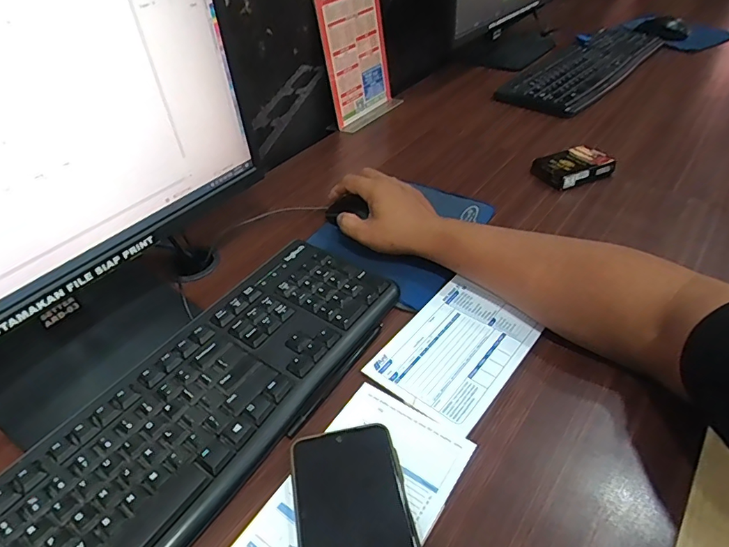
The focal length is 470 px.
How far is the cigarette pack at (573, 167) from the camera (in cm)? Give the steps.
Edge pixels: (537, 178), (609, 156)
Real size ≈ 10.3 cm
Size in pixels = sqrt((609 - 537)^2 + (178 - 156)^2) = 75 px
Depth = focal length * real size / size in pixels = 470 * 10.3 / 75 = 64.5 cm
